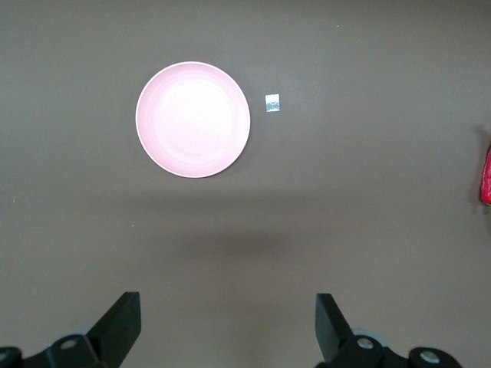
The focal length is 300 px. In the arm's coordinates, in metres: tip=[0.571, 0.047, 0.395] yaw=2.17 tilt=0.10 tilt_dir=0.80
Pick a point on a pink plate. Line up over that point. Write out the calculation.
Pink plate: pixel (193, 118)
Spot straight below the gripper: (238, 180)
Offset right in the image ≈ -0.077 m
Offset up in the image ≈ 0.116 m
Image right, in the arm's axes = (cos(yaw), sin(yaw)) = (cos(2.17), sin(2.17)) = (-0.564, 0.826)
Image up, in the arm's axes = (-sin(yaw), cos(yaw)) = (-0.826, -0.564)
Move = offset right · image right + offset up · image up = -0.077 · (-0.564, 0.826) + 0.116 · (-0.826, -0.564) = (-0.052, -0.129) m
New position = tip + move = (0.571, 0.047) + (-0.052, -0.129) = (0.519, -0.082) m
Length of the move = √((-0.052)² + (-0.129)²) = 0.139 m
Lined up before the move (within 0.02 m)? 0.139 ≥ 0.02, so no
